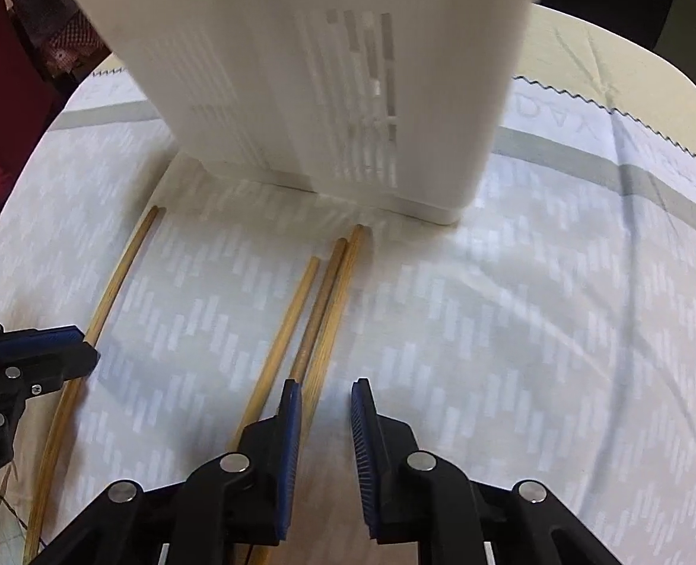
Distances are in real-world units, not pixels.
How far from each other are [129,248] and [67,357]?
0.07 metres

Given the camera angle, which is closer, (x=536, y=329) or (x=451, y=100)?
(x=451, y=100)

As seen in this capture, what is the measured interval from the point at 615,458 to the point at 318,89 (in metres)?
0.18

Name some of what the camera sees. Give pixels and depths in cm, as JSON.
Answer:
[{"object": "single chopstick", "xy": [116, 283], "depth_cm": 16.0}, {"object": "tall white slotted utensil holder", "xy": [324, 63], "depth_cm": 8.7}]

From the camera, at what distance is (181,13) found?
7.5cm

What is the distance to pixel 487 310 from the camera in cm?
13.7

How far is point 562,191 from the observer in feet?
0.50

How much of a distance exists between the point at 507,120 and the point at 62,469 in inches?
11.86

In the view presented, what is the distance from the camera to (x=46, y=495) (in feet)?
0.39

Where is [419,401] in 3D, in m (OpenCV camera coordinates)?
(0.027, 0.043, 0.128)

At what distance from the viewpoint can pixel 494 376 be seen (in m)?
0.13

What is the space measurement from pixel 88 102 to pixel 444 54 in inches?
12.50

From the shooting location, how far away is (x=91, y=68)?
2.781 ft

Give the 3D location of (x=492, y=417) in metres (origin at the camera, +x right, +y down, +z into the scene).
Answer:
(0.055, 0.049, 0.122)

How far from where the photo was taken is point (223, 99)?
0.370 feet

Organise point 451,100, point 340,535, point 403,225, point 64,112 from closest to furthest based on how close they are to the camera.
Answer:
1. point 451,100
2. point 340,535
3. point 403,225
4. point 64,112

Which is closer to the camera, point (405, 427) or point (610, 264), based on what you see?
point (405, 427)

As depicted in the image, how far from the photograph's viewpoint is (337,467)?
0.398 ft
